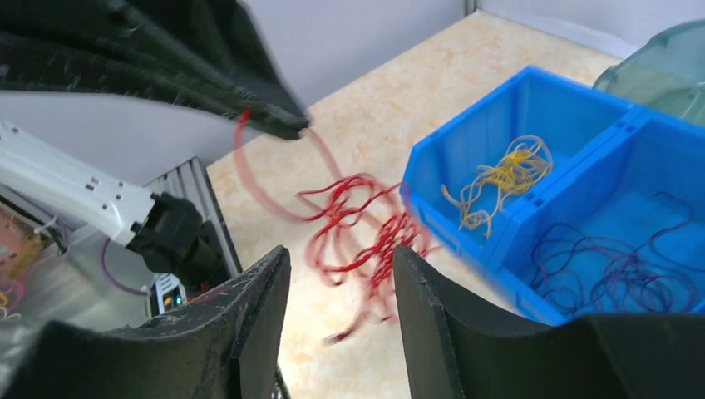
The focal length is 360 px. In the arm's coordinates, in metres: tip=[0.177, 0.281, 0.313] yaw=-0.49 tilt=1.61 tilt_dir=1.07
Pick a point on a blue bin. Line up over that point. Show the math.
Blue bin: at (542, 105)
Going straight down, the gripper lands: below the image
Offset right in the image ≈ 0.216 m
Offset up in the image ≈ 0.336 m
Image right, in the arm's axes = (cos(yaw), sin(yaw)) = (cos(-0.49), sin(-0.49)) = (0.882, -0.471)
Image up, in the arm's axes = (-sin(yaw), cos(yaw)) = (0.471, 0.882)
Move = offset right * image right + offset up * image up = 0.216 * (0.882, -0.471) + 0.336 * (0.471, 0.882) = (0.349, 0.195) m
Goal = tip + move = (0.177, 0.281) + (0.349, 0.195) = (0.526, 0.476) m
Length of the move = sqrt(0.349^2 + 0.195^2) = 0.400 m
Lined up to begin with (within 0.02 m)? 0.400 >= 0.02, so no
